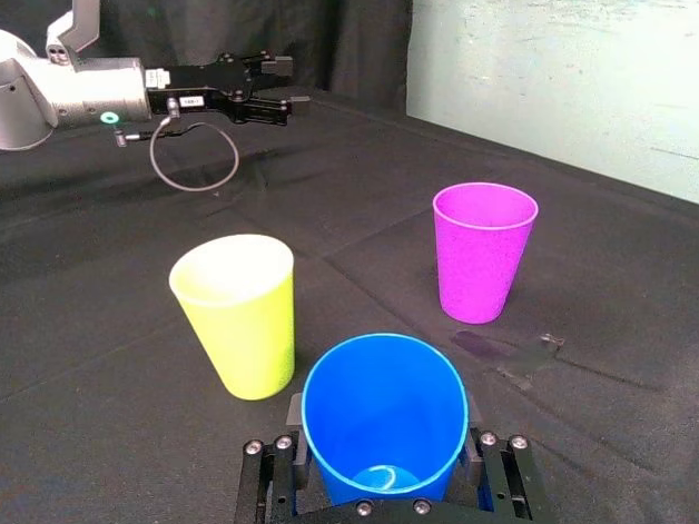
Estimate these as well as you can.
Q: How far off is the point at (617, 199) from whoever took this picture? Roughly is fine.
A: Approximately 44 centimeters.
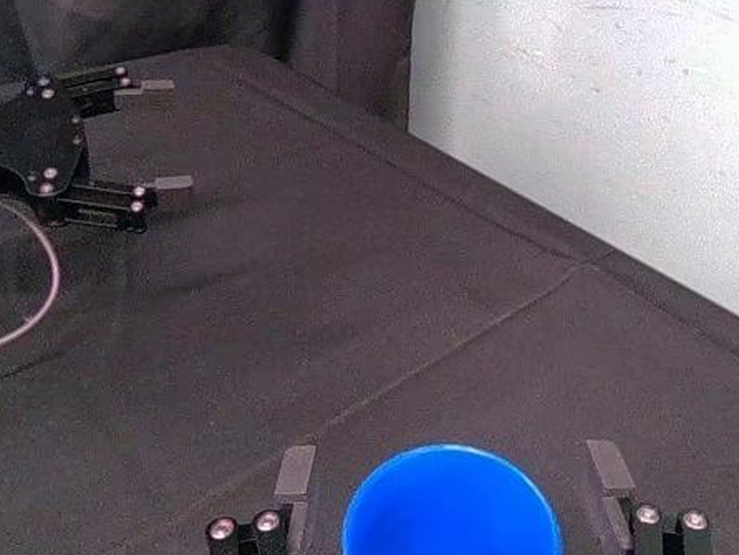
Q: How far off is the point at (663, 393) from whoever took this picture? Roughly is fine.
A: Approximately 36 centimeters.
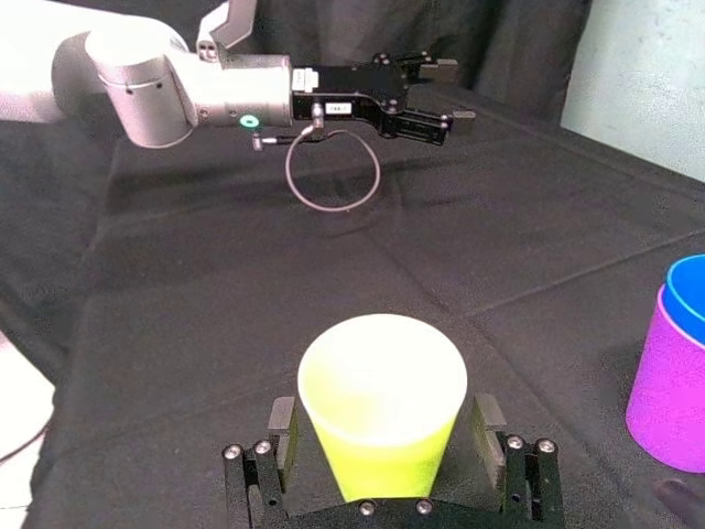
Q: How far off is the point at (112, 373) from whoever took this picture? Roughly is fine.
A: Approximately 28 centimeters.
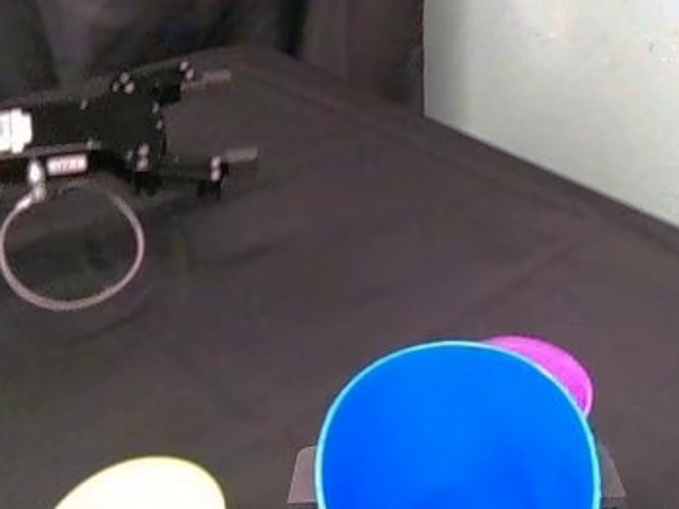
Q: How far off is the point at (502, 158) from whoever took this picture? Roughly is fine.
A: Approximately 67 centimeters.
